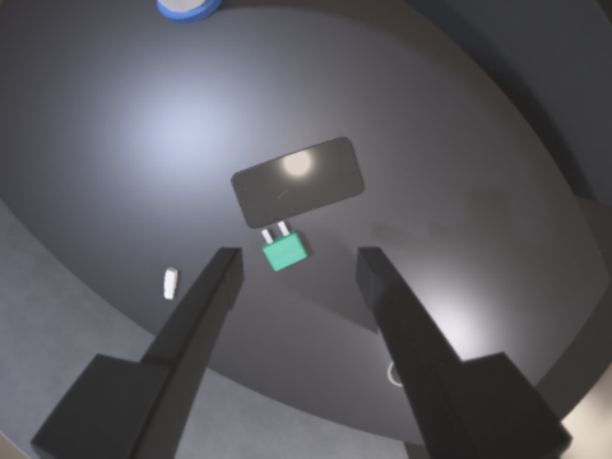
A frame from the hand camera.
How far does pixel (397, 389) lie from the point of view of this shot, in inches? 17.0 in.
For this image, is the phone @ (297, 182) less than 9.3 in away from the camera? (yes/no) No.
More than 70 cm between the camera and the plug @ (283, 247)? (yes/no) No.
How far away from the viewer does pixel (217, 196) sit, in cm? 33.5 cm.
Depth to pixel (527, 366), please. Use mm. 450 mm.
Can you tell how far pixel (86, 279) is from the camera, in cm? 36.0 cm.
